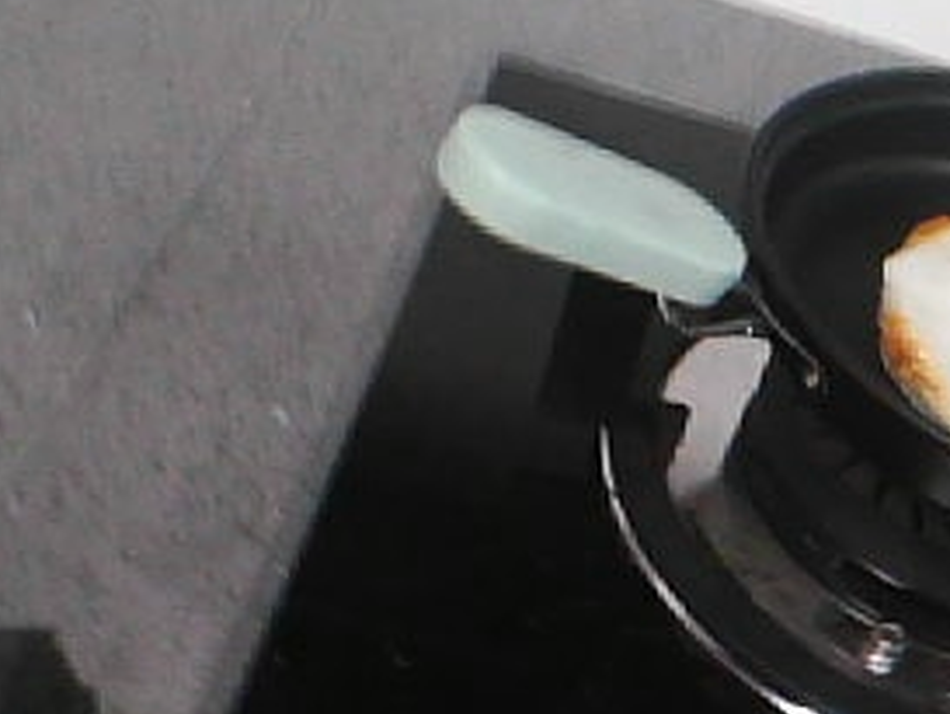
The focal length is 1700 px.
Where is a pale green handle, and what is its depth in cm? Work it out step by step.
Pixel: (544, 189)
Opposite edges: (440, 147), (739, 272)
Size in the image = √((739 - 440)² + (272 - 147)²) = 324 px
Physical size ≈ 6.1 cm
Distance = focal length · physical size / size in the image = 1700 · 6.1 / 324 = 32.0 cm
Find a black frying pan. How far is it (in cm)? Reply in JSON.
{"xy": [885, 151], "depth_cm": 43.5}
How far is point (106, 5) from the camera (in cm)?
52.1
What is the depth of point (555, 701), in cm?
36.0
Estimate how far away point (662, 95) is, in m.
0.576
